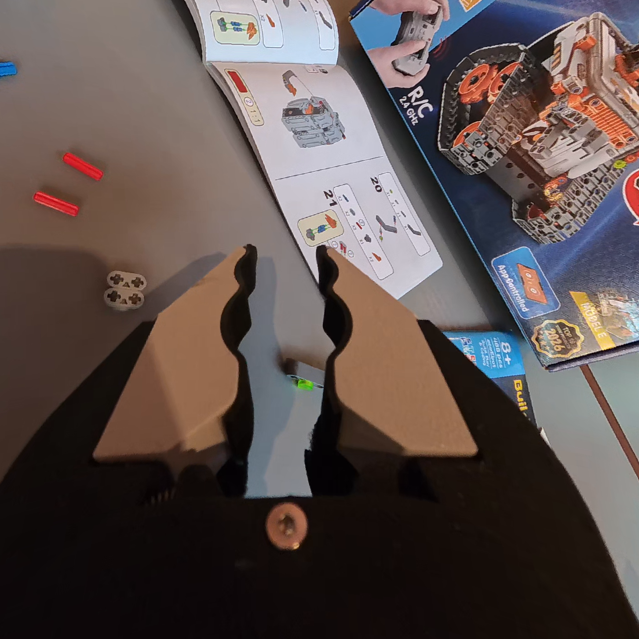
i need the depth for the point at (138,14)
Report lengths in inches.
Around 7 inches
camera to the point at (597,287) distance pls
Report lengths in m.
Around 0.26 meters
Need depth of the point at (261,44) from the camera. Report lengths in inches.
Around 8 inches
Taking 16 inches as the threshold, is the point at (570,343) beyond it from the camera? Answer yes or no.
No
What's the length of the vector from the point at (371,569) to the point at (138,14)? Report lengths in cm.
Around 26 centimeters
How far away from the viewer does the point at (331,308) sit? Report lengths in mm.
Around 107 millimeters
